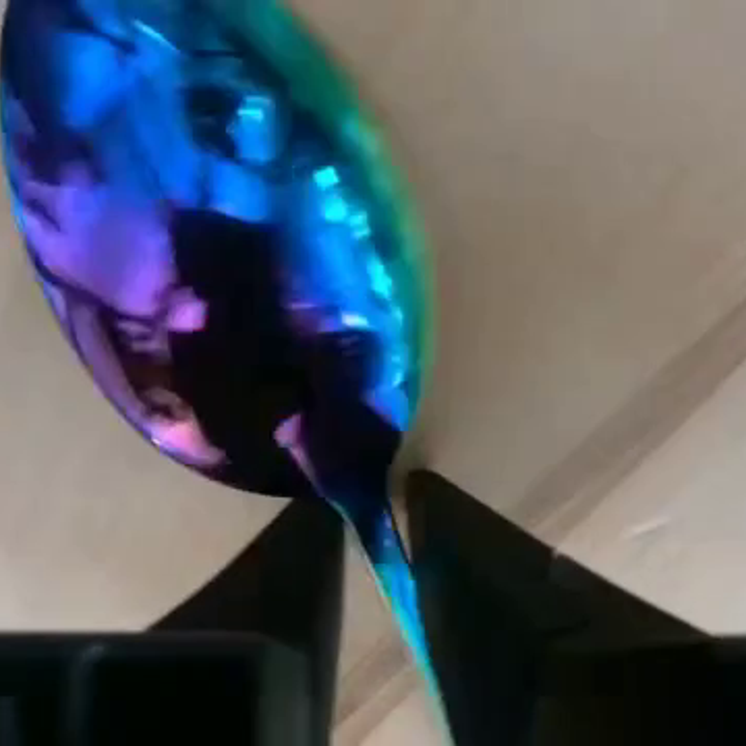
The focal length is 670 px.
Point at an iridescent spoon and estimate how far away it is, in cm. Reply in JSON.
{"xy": [212, 270], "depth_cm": 8.5}
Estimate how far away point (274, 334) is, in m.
0.089
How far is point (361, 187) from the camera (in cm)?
8.2
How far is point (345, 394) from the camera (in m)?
0.093
